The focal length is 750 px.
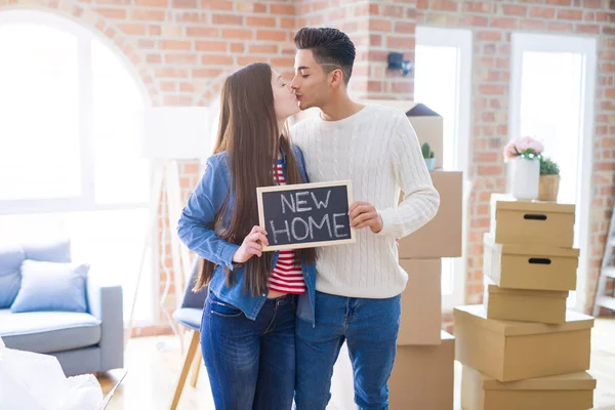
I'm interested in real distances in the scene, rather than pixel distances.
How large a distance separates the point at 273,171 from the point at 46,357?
772mm

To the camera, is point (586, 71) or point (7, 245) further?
point (586, 71)

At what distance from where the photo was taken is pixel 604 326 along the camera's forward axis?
538cm

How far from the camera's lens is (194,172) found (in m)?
4.94

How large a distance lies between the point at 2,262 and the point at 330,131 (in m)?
2.79

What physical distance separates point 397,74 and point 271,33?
1303 mm

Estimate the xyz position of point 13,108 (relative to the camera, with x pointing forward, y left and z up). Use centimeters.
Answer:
(461, 180, 59)

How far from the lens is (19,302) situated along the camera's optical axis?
4.11 m

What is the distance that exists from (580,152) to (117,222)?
134 inches

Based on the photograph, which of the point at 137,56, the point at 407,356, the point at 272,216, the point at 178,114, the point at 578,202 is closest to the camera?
the point at 272,216

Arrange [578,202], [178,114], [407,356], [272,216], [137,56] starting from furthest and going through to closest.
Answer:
[578,202] → [137,56] → [178,114] → [407,356] → [272,216]

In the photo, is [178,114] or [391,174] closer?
[391,174]

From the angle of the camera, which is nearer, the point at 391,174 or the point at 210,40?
the point at 391,174

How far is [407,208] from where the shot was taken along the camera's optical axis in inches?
82.2

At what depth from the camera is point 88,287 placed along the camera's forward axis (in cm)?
427

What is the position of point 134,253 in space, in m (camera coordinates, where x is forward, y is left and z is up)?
(5.00, 1.15, -0.32)

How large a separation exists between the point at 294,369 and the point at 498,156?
3.53m

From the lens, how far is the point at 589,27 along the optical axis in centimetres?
545

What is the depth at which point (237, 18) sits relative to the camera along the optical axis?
4.95m

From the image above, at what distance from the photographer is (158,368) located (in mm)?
4312

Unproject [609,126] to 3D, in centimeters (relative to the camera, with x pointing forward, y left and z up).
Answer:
(562, -226, 59)

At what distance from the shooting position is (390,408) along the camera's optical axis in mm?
3320

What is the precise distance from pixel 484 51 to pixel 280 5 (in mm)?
1425
